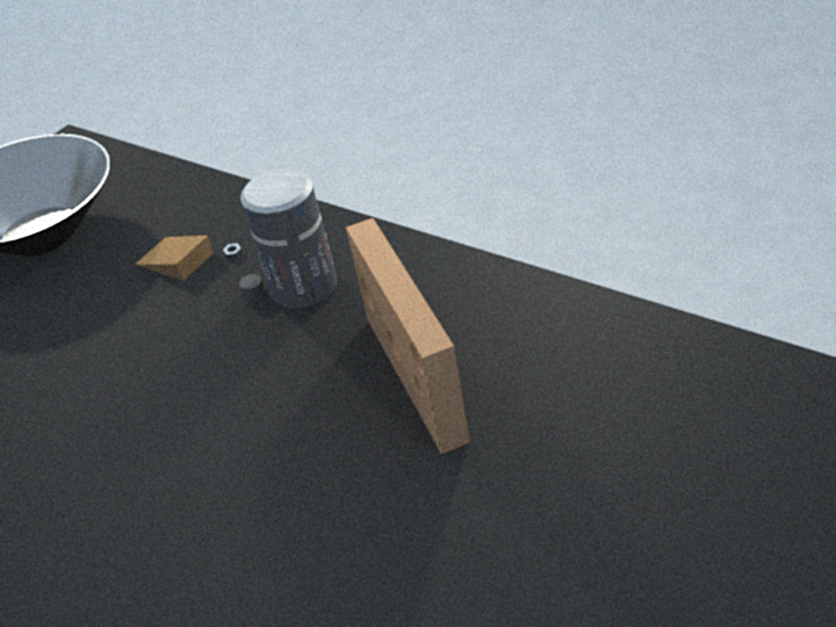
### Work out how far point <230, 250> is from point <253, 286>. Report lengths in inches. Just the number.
3.5

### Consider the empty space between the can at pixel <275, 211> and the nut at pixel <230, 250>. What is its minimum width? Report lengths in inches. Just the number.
2.5

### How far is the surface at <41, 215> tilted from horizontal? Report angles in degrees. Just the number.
1

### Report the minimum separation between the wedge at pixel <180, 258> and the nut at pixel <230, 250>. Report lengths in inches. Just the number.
0.6

